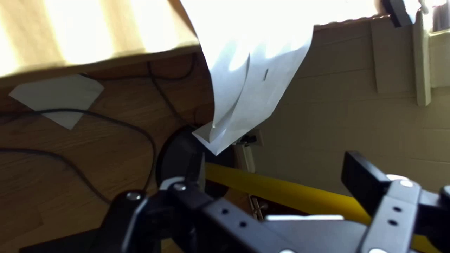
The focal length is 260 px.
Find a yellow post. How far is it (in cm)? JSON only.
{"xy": [316, 201], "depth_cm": 63.9}
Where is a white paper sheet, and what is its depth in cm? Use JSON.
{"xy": [264, 28], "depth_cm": 15.6}
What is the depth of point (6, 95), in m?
0.611
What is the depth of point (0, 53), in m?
0.077
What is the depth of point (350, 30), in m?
0.739
